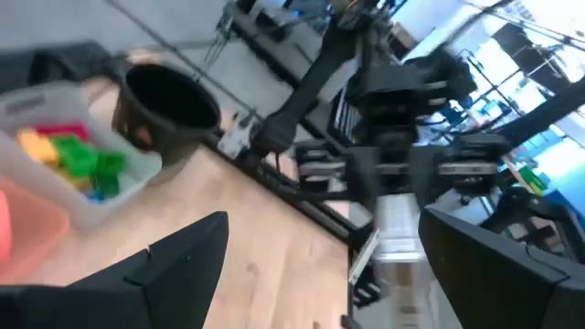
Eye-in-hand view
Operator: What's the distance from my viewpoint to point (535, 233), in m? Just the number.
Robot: 3.40
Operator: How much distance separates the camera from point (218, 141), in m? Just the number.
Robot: 0.70
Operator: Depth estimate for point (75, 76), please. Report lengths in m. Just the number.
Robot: 0.55
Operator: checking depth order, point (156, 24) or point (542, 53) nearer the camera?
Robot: point (156, 24)
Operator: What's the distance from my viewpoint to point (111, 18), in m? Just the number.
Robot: 2.11
